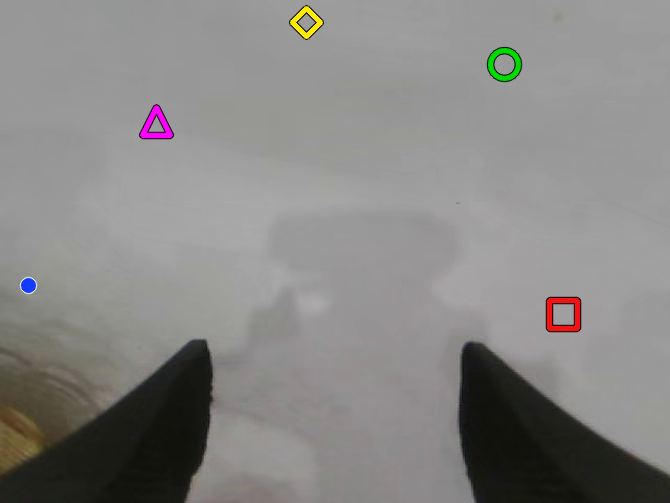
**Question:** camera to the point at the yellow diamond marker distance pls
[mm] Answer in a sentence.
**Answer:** It's 295 millimeters away.

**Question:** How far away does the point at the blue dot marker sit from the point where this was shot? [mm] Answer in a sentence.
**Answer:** It's 282 millimeters away.

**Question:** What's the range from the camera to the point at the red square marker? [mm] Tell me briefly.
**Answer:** 267 millimeters, roughly.

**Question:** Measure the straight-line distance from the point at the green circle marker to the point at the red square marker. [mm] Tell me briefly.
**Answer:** 133 millimeters

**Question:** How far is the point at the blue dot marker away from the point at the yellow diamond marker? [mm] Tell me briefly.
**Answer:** Somewhere around 203 millimeters.

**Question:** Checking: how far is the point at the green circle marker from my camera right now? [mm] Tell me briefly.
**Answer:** 286 millimeters or so.

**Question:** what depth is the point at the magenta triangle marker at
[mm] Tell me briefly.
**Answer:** 292 millimeters from the camera.

